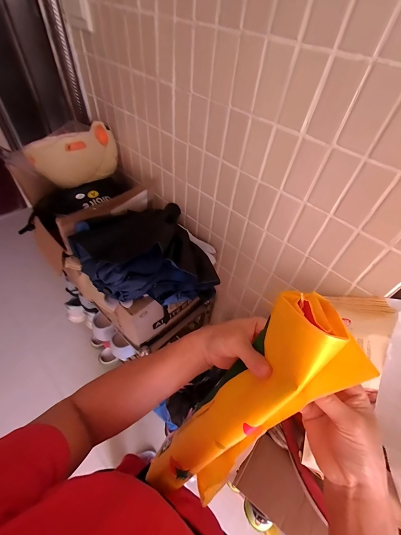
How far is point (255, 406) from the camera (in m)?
0.26
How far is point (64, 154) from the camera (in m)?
0.59
